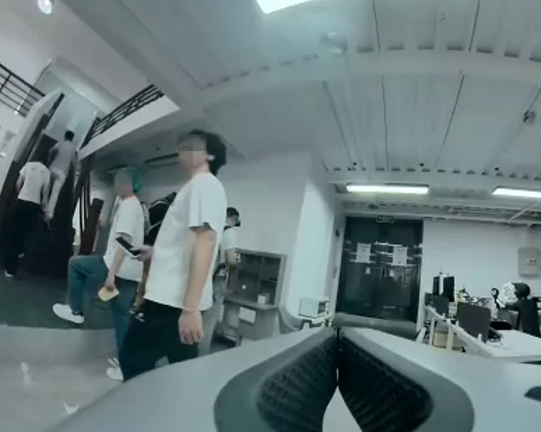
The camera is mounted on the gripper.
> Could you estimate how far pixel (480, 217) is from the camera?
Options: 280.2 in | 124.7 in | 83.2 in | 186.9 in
124.7 in
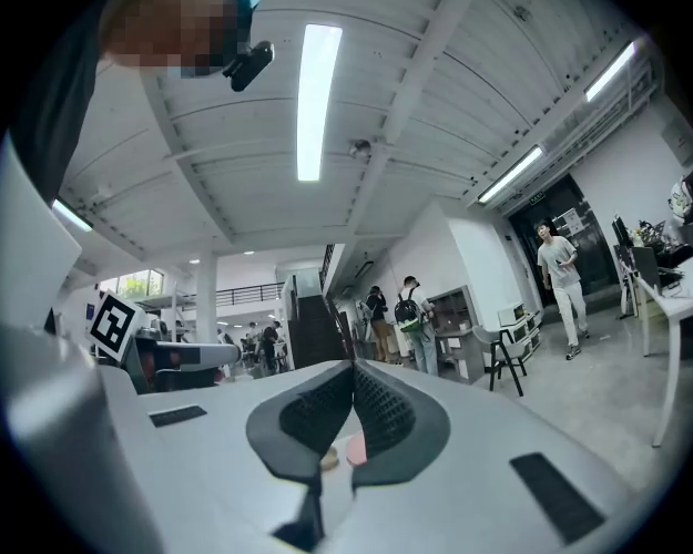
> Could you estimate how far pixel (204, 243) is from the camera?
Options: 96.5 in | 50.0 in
96.5 in
